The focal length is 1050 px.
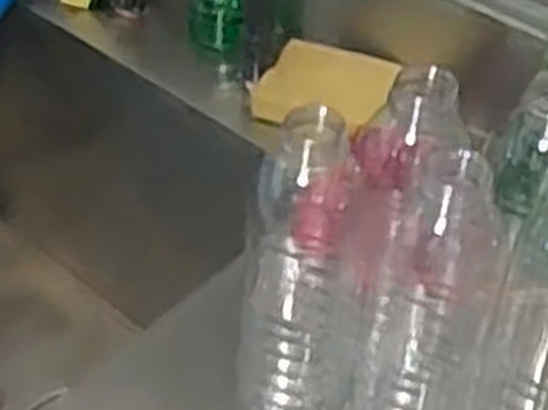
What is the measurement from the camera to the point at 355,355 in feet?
1.925

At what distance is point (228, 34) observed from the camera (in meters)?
0.858

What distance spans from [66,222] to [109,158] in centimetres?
12.1

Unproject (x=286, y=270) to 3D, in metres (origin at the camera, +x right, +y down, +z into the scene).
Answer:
(0.006, 0.033, 0.521)

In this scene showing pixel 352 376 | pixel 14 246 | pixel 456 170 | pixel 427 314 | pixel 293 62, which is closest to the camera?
pixel 456 170

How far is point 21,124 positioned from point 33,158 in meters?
0.052

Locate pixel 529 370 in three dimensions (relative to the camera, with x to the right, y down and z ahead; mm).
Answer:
(126, 83, 534)

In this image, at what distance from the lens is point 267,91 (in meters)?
0.773

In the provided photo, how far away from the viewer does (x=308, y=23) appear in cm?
84.2

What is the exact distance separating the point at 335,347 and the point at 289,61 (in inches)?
10.83

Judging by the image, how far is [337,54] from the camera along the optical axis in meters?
0.778

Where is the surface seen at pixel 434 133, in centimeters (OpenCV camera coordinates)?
(7.7, -3.5, 51.8)

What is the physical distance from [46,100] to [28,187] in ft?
0.440

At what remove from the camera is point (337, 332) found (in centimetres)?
58.5

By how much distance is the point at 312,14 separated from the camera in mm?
838

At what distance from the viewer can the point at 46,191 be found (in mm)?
1160

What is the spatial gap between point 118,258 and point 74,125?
0.182m

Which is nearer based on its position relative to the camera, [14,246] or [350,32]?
[350,32]

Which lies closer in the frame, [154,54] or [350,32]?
[350,32]

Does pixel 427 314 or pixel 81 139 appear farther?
pixel 81 139

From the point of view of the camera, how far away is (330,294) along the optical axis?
58.2 cm

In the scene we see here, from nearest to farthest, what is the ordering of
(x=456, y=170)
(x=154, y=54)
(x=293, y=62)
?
(x=456, y=170) → (x=293, y=62) → (x=154, y=54)

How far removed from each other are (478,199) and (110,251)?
0.771 m
